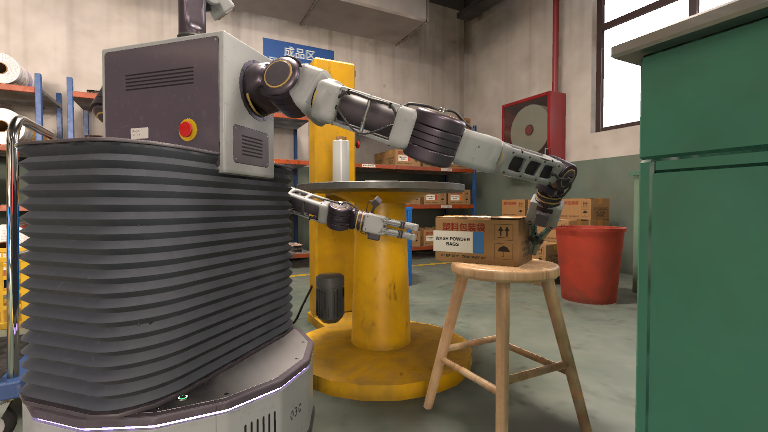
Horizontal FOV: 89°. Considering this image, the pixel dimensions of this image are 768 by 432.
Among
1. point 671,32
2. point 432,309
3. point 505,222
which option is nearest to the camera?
point 671,32

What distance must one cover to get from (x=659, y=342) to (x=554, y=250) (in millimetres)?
2852

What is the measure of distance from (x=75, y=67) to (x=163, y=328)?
12.832ft

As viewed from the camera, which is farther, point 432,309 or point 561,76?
point 561,76

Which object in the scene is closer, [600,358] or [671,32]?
[671,32]

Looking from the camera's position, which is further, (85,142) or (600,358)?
(600,358)

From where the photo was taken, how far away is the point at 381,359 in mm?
1397

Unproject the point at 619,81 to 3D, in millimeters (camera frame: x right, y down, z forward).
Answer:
(2183, -1247, 3639)

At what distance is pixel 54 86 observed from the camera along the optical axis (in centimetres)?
339.1

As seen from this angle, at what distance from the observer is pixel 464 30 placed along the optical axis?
17.727ft

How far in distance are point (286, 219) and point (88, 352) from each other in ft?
1.75

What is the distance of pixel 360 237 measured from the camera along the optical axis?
150.3cm

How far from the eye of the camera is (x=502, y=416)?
928 millimetres

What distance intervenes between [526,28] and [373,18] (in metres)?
1.75

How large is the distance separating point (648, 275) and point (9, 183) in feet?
4.52

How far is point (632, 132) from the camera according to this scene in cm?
342.4

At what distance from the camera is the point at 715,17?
0.34m

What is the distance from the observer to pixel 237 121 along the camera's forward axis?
2.779ft

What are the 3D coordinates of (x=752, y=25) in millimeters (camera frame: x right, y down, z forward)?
(313, -162, 334)

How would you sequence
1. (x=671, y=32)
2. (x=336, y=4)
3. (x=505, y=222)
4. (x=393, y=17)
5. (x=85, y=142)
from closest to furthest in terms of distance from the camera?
(x=671, y=32)
(x=85, y=142)
(x=505, y=222)
(x=336, y=4)
(x=393, y=17)

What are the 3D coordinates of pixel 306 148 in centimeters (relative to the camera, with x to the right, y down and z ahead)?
(-87.4, -76.1, 442.8)

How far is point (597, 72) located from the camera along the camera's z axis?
3.78 metres

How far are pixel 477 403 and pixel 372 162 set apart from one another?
3831 mm
